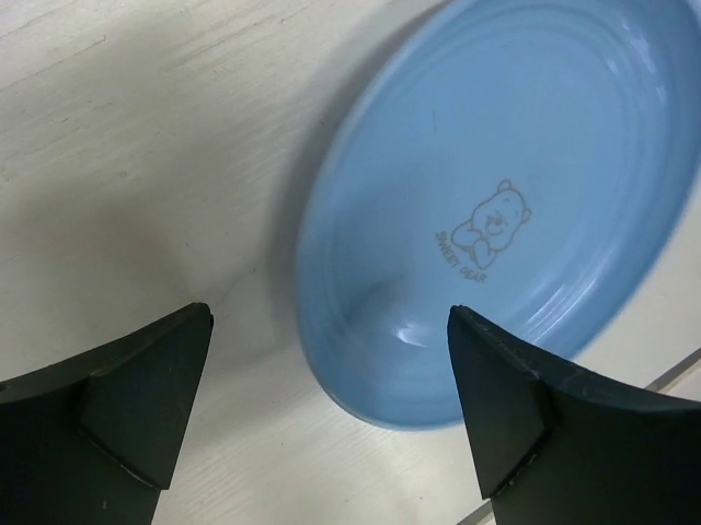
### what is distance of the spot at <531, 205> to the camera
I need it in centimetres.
20.2 centimetres or so.

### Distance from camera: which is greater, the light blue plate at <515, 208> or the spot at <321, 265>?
The light blue plate at <515, 208> is the more distant one.

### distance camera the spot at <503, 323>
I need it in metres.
The spot at <503, 323> sits about 0.231 metres away.

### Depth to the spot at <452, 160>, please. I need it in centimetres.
It's 17.0 centimetres away.

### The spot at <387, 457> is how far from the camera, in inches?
10.2 inches, roughly.

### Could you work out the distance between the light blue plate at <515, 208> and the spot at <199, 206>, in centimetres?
About 13.9 centimetres apart.

